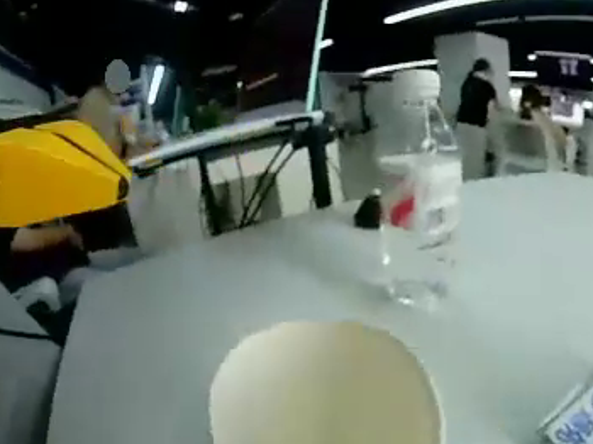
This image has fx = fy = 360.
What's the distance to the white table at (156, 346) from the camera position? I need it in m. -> ~0.259 m
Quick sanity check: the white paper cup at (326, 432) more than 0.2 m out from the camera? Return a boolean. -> False
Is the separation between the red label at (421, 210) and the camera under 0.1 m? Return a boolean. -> False
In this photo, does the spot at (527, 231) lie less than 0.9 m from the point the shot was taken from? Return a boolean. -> True
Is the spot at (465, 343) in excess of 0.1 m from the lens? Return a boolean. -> True
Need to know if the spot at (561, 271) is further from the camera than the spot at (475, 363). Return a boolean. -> True
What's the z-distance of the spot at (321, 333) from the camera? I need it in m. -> ~0.101 m
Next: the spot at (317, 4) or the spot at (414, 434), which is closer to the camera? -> The spot at (414, 434)
